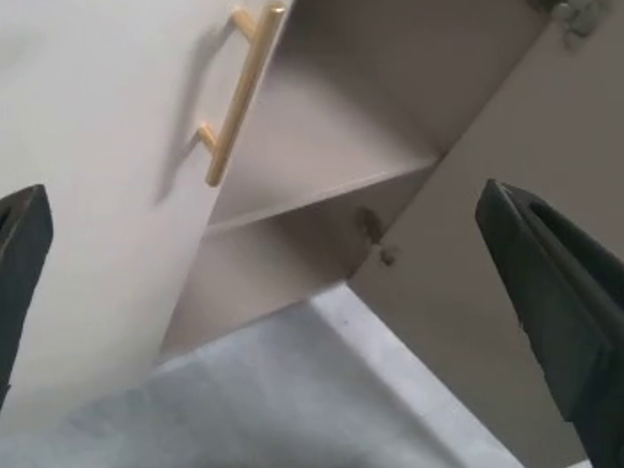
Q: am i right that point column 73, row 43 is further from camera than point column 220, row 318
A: No
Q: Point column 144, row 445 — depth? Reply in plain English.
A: About 800 millimeters from the camera.
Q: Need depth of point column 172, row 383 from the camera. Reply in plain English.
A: I'd estimate 872 millimeters.
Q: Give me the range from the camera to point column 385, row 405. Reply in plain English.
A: About 997 millimeters.
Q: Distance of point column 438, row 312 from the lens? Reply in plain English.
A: About 873 millimeters.
